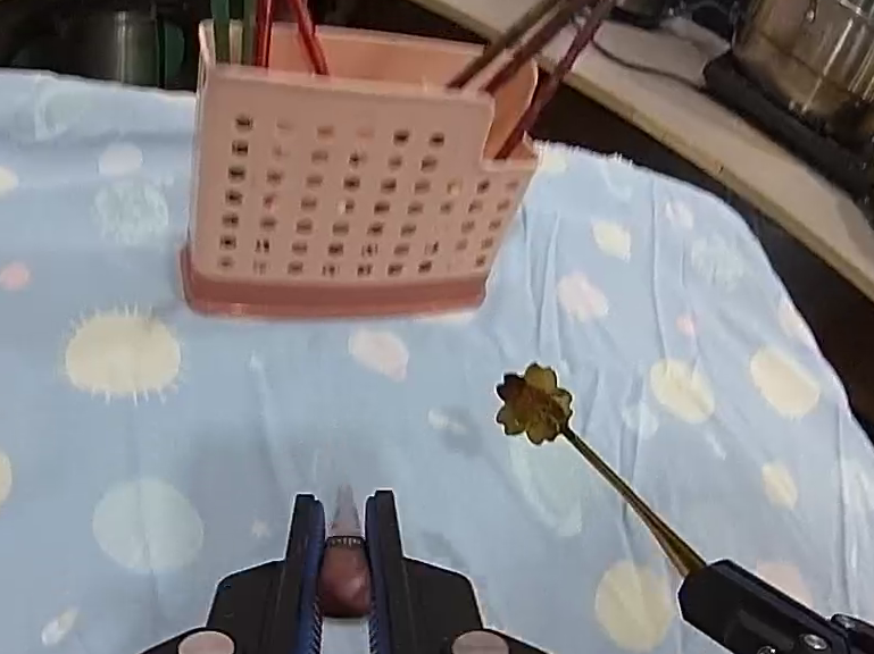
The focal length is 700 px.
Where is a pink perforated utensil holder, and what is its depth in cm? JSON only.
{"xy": [351, 191], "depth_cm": 34.3}
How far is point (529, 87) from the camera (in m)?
0.375
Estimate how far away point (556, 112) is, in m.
0.831
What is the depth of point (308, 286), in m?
0.383
